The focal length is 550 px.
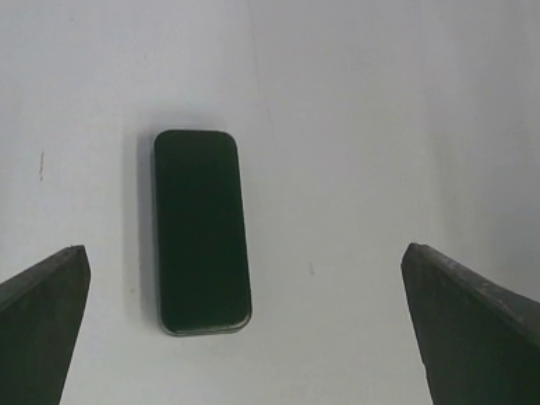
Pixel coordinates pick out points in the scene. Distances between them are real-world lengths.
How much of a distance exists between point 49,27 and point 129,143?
12.9cm

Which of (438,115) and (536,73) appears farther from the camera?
(536,73)

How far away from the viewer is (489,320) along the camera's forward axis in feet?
0.33

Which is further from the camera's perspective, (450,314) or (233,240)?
(233,240)

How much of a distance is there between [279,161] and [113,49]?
0.18 meters

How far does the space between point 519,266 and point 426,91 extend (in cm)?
20.0

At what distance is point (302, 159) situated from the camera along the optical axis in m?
0.50

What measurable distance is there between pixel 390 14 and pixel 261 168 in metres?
0.26

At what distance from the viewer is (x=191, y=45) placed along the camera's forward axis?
1.666ft

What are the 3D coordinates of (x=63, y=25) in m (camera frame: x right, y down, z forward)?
(-0.184, -0.157, 0.472)

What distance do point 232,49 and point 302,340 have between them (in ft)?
0.91

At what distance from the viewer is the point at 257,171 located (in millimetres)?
486

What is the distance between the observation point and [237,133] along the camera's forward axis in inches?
19.39

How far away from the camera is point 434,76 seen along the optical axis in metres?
0.59

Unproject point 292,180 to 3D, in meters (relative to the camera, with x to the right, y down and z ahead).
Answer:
(0.020, -0.020, 0.494)

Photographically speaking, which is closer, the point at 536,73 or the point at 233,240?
the point at 233,240

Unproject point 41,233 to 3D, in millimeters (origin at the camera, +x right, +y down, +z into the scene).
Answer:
(-174, 24, 408)

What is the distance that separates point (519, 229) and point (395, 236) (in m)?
0.14

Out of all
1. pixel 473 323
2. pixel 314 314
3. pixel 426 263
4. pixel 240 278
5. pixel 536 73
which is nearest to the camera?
pixel 473 323

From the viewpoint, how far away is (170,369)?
1.337ft

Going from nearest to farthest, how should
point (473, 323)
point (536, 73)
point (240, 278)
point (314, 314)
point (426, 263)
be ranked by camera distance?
point (473, 323) → point (426, 263) → point (240, 278) → point (314, 314) → point (536, 73)

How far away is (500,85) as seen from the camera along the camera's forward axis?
0.62 meters

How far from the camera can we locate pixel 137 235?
0.43 metres
